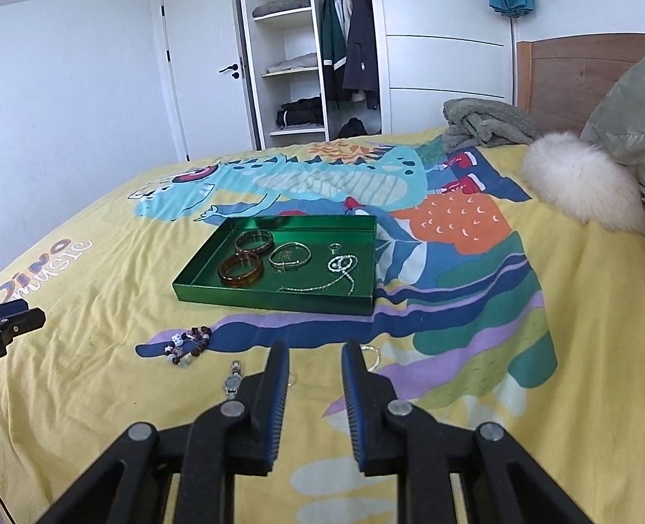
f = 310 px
**Question:** What's the camera depth reading for point (x=425, y=415), in centimetres? Digits only.
**Answer:** 7.2

**Question:** What's the camera depth reading for point (x=534, y=367), in centimetres? Digits only.
**Answer:** 22.4

**Question:** What's the camera depth reading for point (x=147, y=55), in centimetres? Digits only.
**Answer:** 186.9

**Question:** What's the camera depth reading for point (x=207, y=106), in centimetres? Digits only.
**Answer:** 210.1

